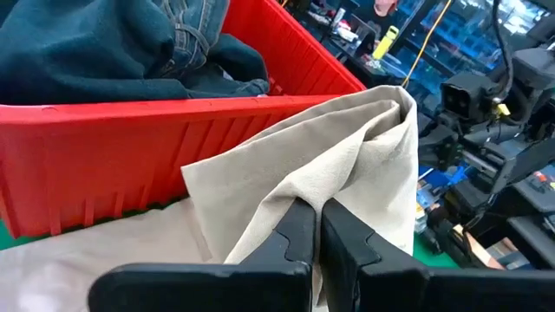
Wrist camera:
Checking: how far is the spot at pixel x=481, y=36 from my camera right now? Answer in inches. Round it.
116 inches from the camera.
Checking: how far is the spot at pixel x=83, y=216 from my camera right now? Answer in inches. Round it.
13 inches from the camera.
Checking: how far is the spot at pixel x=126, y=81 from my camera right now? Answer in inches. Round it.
10 inches from the camera.
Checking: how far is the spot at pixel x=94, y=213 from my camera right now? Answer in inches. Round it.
13 inches from the camera.
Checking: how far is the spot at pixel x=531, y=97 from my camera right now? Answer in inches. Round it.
16 inches from the camera.
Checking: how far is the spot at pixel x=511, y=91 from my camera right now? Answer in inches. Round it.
16 inches from the camera.
